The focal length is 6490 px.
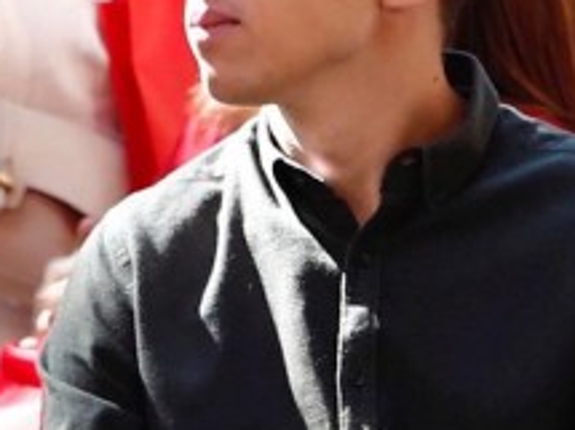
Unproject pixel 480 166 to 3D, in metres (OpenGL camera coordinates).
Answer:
(0.20, 0.05, -6.89)

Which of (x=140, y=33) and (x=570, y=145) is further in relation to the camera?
(x=140, y=33)

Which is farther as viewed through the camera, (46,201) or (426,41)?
(46,201)

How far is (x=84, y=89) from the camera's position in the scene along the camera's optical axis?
28.5 feet

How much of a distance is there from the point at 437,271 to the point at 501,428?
0.69ft

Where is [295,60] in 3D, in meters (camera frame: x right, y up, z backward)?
(0.01, 0.16, -6.89)

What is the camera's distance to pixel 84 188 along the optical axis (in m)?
8.49

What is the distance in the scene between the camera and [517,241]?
6746 millimetres

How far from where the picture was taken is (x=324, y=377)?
6.70m

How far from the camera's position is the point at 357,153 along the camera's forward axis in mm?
6942

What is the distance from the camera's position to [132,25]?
8.64 meters

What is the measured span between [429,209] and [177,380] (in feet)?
1.04

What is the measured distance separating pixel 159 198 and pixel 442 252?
41 centimetres

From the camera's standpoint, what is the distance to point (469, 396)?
664 centimetres

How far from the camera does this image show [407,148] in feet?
22.7

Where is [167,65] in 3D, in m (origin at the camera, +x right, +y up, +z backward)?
(-0.16, 0.20, -8.59)

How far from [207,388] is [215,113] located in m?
1.61

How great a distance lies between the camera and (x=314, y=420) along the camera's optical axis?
6.68 meters

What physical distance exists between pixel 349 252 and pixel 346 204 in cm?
11

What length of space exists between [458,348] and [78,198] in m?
1.83

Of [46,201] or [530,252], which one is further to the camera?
[46,201]
